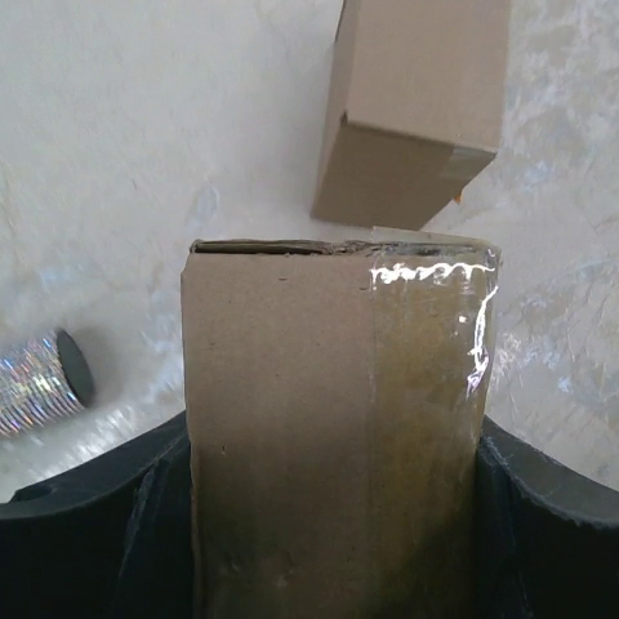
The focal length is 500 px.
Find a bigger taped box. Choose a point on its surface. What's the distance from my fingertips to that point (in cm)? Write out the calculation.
Where the fingertips would meet: at (341, 396), depth ≈ 14.8 cm
Bigger taped box: at (339, 357), depth ≈ 9.4 cm
Forward = object depth − fingertip depth = 9.4 − 14.8 = -5.4 cm
Right of the fingertips ≈ 0.3 cm
Down from the fingertips ≈ -1.6 cm
Distance = √(forward² + right² + down²) = √((-5.4)² + 0.3² + (-1.6)²) = 5.6 cm
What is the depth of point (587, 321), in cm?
30.0
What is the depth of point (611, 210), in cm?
31.4
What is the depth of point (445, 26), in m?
0.190
